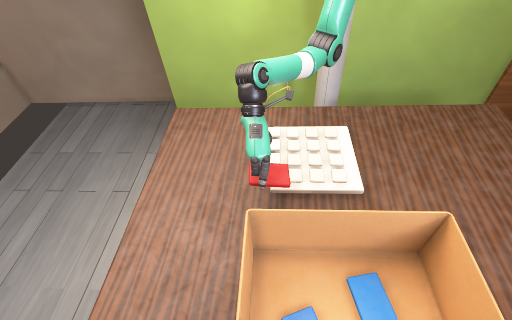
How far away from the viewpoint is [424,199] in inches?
34.91

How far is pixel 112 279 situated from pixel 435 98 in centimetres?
182.6

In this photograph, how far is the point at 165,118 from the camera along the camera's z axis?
243.9cm

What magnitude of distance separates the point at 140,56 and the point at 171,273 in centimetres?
205.9

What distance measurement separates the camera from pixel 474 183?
918mm

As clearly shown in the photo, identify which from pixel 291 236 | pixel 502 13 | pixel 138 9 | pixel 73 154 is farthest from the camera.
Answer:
pixel 73 154

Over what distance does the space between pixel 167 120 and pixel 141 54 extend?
563 millimetres

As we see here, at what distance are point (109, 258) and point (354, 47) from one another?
1.751 metres

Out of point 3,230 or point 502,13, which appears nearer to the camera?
point 502,13

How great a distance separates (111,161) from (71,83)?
3.294ft

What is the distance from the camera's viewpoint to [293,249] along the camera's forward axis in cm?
78.8

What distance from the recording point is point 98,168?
206.7 centimetres

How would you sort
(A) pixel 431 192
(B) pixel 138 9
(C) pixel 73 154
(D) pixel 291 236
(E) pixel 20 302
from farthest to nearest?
(C) pixel 73 154
(B) pixel 138 9
(E) pixel 20 302
(A) pixel 431 192
(D) pixel 291 236

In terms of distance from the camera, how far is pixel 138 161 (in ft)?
6.872

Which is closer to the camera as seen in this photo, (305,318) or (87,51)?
(305,318)

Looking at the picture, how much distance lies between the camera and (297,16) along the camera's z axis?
136.5cm

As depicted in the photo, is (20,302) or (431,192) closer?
(431,192)

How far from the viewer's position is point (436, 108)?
3.916 ft

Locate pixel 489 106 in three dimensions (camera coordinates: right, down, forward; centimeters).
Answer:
(98.0, -22.4, 118.4)

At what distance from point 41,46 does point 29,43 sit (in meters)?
0.090

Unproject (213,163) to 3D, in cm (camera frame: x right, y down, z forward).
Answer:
(-15.7, 1.3, 104.4)

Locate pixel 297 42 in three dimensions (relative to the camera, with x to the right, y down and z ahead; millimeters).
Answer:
(214, -607, 1457)

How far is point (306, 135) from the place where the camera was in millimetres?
1067
